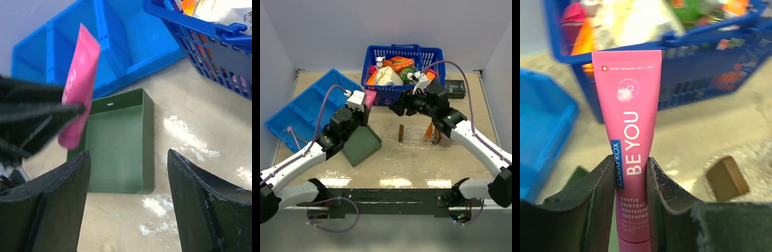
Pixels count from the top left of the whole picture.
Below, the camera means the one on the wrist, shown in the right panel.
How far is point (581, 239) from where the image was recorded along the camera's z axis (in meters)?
0.060

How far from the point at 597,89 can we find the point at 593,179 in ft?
0.201

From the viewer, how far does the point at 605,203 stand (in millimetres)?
101

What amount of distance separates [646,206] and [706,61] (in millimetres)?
260

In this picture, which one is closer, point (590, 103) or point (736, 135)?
point (590, 103)

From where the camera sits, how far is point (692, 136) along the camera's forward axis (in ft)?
1.371

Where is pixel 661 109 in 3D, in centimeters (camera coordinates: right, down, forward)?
(3.2, -3.6, 43.2)

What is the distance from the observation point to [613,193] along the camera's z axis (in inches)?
5.00

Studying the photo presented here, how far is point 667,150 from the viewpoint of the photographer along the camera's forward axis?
0.398 metres

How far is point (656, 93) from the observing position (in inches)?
5.29

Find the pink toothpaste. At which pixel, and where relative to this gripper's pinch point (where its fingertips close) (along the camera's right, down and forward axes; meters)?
[629, 120], offset (0.000, -0.029, -0.019)

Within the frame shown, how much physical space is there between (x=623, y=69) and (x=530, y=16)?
1.519 feet

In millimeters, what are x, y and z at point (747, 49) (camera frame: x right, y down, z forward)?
(162, -123, 327)

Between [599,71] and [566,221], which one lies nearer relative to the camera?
[566,221]

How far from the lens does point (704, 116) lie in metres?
0.444

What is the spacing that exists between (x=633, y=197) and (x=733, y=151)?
0.327 meters

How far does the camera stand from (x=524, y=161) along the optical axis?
1.190 ft

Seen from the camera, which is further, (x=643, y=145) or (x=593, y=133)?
(x=593, y=133)
